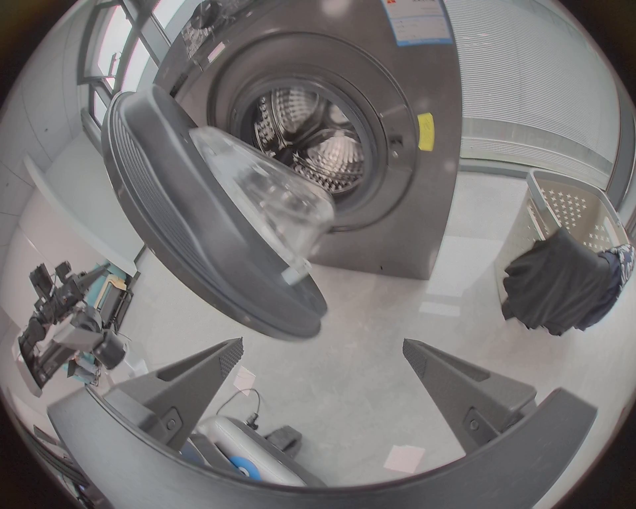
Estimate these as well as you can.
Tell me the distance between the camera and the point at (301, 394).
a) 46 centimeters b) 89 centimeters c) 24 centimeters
a) 46 centimeters
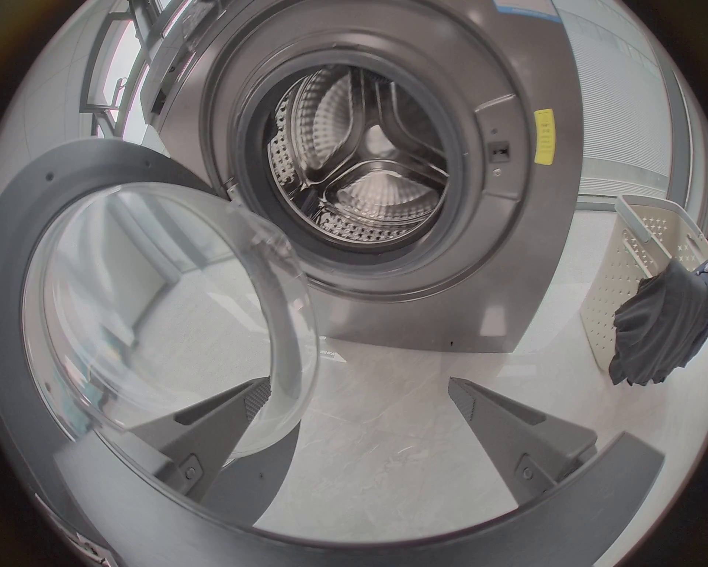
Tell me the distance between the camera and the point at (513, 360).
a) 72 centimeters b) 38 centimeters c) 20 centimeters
b) 38 centimeters
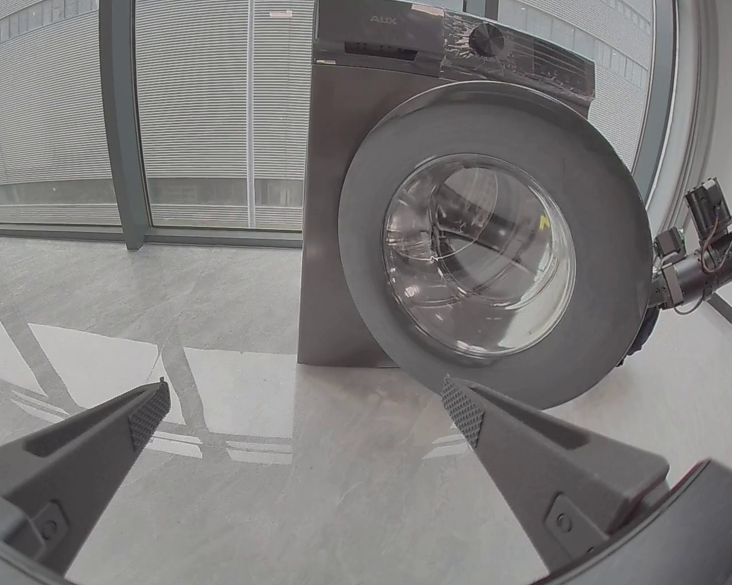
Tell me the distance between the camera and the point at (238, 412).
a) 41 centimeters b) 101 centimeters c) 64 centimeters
c) 64 centimeters
